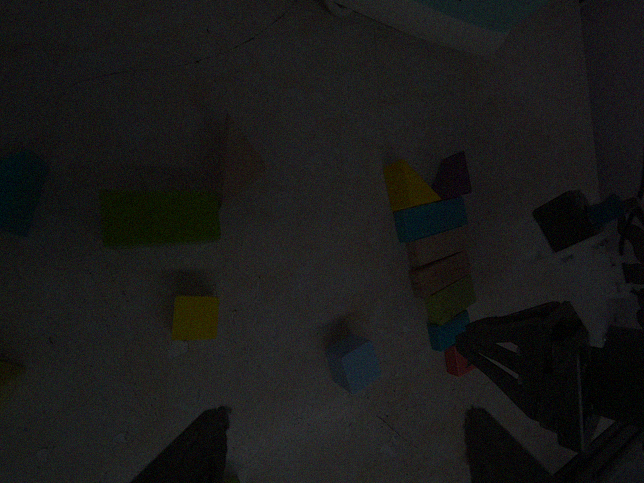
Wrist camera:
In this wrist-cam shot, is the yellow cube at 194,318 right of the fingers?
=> no
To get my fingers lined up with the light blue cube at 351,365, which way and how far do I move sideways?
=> right: 0.9 centimeters
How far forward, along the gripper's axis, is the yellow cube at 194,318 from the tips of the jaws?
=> 8.5 centimeters
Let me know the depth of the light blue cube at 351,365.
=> 23.0 centimeters
